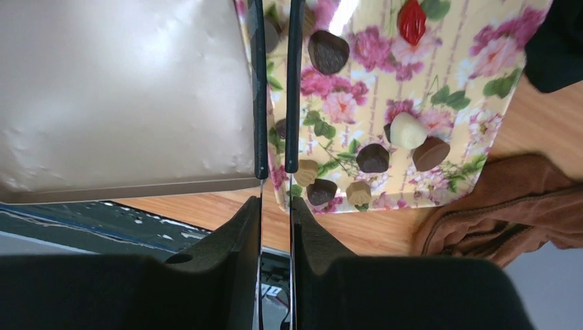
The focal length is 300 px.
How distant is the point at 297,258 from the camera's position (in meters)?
0.073

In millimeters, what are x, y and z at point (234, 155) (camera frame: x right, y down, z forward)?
(-56, -8, 306)

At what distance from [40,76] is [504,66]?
39.0 centimetres

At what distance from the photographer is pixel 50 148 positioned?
30.2 centimetres

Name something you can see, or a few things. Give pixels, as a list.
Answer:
- rust-brown cloth [495, 220]

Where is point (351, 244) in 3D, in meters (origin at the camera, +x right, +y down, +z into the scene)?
(0.087, 0.113, 0.411)

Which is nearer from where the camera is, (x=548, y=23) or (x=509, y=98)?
(x=548, y=23)

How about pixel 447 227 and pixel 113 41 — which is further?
pixel 447 227

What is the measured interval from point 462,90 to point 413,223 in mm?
189

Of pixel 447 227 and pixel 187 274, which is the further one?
pixel 447 227

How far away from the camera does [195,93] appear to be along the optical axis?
0.853 feet

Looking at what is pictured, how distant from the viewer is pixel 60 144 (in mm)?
299

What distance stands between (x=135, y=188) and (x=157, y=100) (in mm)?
125

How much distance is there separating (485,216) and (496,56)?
158 mm

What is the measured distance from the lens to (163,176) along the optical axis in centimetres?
32.7

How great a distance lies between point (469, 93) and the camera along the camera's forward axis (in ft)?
0.845

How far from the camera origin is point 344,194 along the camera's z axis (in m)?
0.341

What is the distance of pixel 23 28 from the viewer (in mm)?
227
